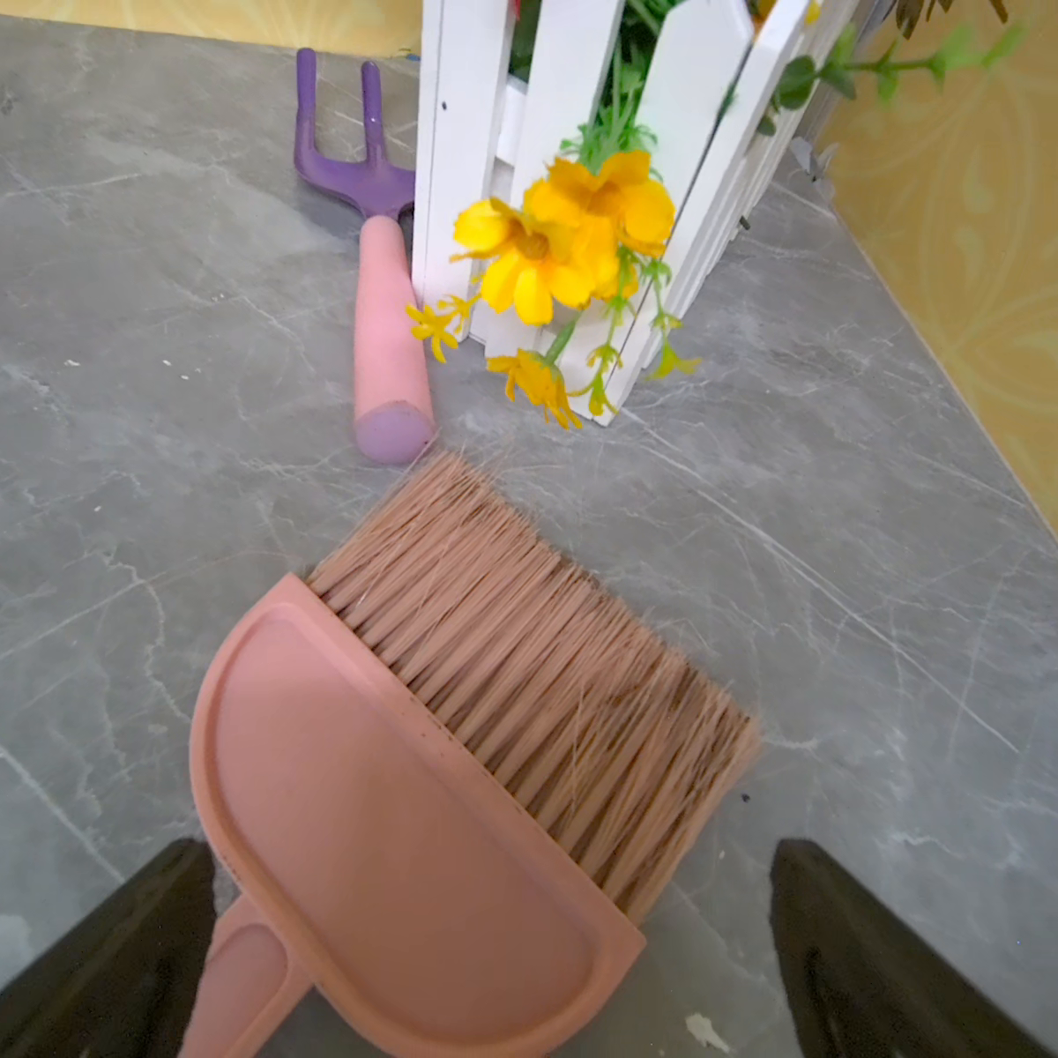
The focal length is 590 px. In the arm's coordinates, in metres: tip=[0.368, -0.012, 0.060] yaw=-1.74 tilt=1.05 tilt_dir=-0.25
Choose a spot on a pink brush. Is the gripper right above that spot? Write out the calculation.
Pink brush: pixel (415, 823)
Going straight down, the gripper lands at: (443, 894)
Gap right in the image ≈ -0.007 m
Gap up in the image ≈ 0.013 m
Image right, in the arm's axes = (cos(yaw), sin(yaw)) = (cos(-1.74), sin(-1.74)) = (-0.168, -0.986)
Image up, in the arm's axes = (-sin(yaw), cos(yaw)) = (0.986, -0.168)
Move = gap right × image right + gap up × image up = -0.007 × (-0.168, -0.986) + 0.013 × (0.986, -0.168) = (0.014, 0.005) m
New position = tip + move = (0.368, -0.012) + (0.014, 0.005) = (0.382, -0.007) m
Distance to move = √(0.014² + 0.005²) = 0.015 m
Lined up (within 0.02 m)? 0.015 < 0.02, so yes
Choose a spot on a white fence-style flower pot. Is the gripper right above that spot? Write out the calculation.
White fence-style flower pot: pixel (536, 137)
Going straight down, the gripper lands at: (443, 894)
Gap right in the image ≈ 0.012 m
Gap up in the image ≈ 0.167 m
Image right, in the arm's axes = (cos(yaw), sin(yaw)) = (cos(-1.74), sin(-1.74)) = (-0.168, -0.986)
Image up, in the arm's axes = (-sin(yaw), cos(yaw)) = (0.986, -0.168)
Move = gap right × image right + gap up × image up = 0.012 × (-0.168, -0.986) + 0.167 × (0.986, -0.168) = (0.163, -0.040) m
New position = tip + move = (0.368, -0.012) + (0.163, -0.040) = (0.531, -0.052) m
Distance to move = √(0.163² + (-0.040)²) = 0.168 m
Lined up (within 0.02 m)? 0.168 ≥ 0.02, so no
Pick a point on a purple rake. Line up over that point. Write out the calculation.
Purple rake: pixel (376, 184)
Going straight down, the gripper lands at: (443, 894)
Gap right in the image ≈ -0.041 m
Gap up in the image ≈ 0.257 m
Image right, in the arm's axes = (cos(yaw), sin(yaw)) = (cos(-1.74), sin(-1.74)) = (-0.168, -0.986)
Image up, in the arm's axes = (-sin(yaw), cos(yaw)) = (0.986, -0.168)
Move = gap right × image right + gap up × image up = -0.041 × (-0.168, -0.986) + 0.257 × (0.986, -0.168) = (0.260, -0.003) m
New position = tip + move = (0.368, -0.012) + (0.260, -0.003) = (0.628, -0.015) m
Distance to move = √(0.260² + (-0.003)²) = 0.260 m
Already lined up (within 0.02 m)? 0.260 ≥ 0.02, so no
